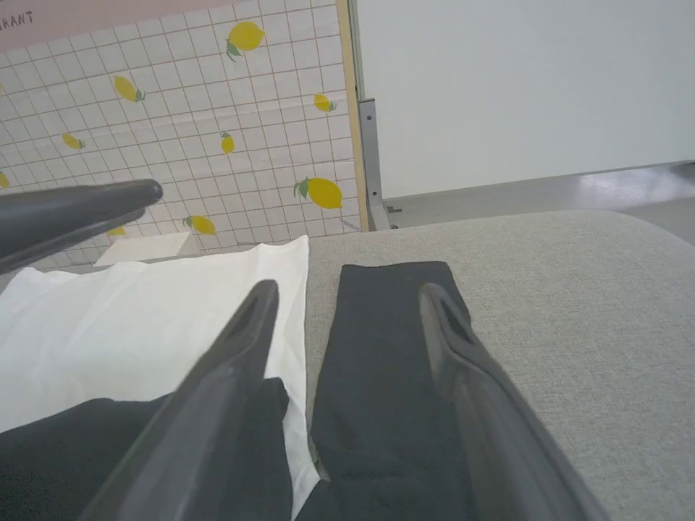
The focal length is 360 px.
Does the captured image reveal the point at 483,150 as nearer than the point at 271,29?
No

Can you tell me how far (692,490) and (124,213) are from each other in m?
0.313

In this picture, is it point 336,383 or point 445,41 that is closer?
point 336,383

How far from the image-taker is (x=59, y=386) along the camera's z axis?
0.254 m

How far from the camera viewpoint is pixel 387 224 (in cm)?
93.2

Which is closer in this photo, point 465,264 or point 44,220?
point 44,220

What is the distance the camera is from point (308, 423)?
0.220 meters

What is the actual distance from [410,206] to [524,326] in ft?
2.756

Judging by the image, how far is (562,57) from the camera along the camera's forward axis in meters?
0.849

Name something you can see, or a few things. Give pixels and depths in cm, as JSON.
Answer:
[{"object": "white board", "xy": [559, 87], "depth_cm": 88.8}, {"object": "lemon-print tiled wall", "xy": [89, 131], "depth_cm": 75.0}]

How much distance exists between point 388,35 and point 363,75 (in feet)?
0.330

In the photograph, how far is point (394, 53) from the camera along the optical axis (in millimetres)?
834

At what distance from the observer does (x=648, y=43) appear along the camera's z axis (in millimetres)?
834

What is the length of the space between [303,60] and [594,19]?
0.681 m

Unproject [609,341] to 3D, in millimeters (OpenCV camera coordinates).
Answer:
(188, 58, 258)

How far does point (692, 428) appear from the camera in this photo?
0.207m

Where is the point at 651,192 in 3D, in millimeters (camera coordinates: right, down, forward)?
(887, -200, 1043)

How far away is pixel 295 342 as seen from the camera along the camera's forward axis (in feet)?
0.894
